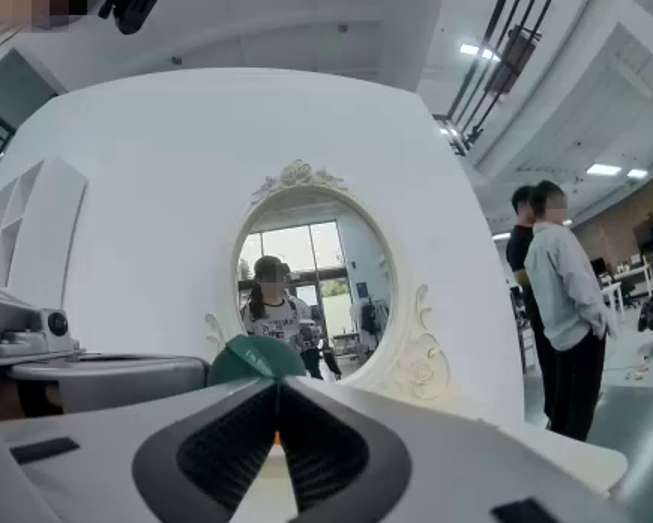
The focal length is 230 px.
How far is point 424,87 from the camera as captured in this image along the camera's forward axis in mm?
3357

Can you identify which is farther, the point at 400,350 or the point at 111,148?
the point at 111,148

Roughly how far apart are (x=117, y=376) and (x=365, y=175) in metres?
0.750

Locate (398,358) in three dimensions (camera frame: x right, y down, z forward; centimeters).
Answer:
(18.2, 23.7, 53.8)

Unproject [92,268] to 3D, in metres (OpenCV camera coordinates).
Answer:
(-0.801, 0.026, 0.534)

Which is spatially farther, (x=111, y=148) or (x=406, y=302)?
(x=111, y=148)

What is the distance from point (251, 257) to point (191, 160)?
0.437 meters

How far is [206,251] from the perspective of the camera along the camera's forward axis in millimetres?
586

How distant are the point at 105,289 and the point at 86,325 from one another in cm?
14.9

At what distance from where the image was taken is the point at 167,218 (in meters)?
0.606

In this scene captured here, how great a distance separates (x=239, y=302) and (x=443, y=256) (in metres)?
0.598

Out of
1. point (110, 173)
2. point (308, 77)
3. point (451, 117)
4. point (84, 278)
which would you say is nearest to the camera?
point (84, 278)

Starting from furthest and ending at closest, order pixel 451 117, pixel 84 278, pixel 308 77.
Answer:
pixel 451 117 > pixel 308 77 > pixel 84 278

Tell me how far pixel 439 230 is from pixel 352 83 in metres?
0.758

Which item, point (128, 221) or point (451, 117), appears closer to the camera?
point (128, 221)

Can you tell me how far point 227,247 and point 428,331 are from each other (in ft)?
1.917

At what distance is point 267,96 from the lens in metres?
0.804

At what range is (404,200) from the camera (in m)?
0.690

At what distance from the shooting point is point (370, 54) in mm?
3216

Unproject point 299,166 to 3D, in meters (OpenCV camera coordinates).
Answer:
(-0.075, -0.286, 0.643)

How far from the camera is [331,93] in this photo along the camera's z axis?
0.832 m

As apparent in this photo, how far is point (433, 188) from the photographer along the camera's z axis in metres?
0.718

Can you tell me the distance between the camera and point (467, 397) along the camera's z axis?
0.524 meters
